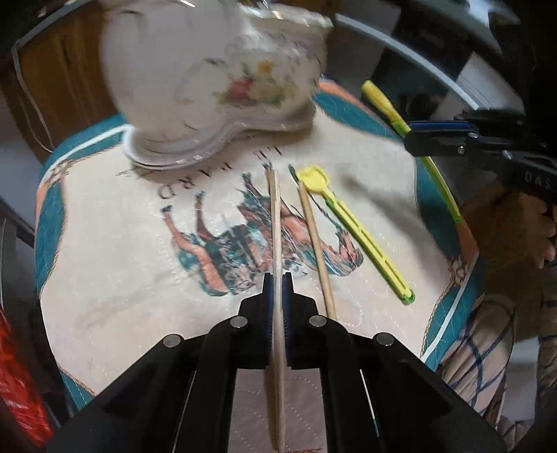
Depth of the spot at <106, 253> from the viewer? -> 11.4cm
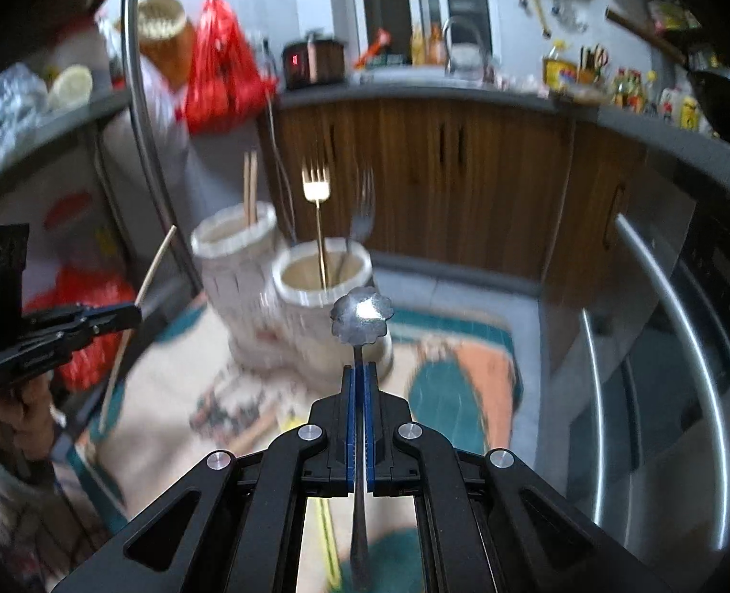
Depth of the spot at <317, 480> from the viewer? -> 6.5cm
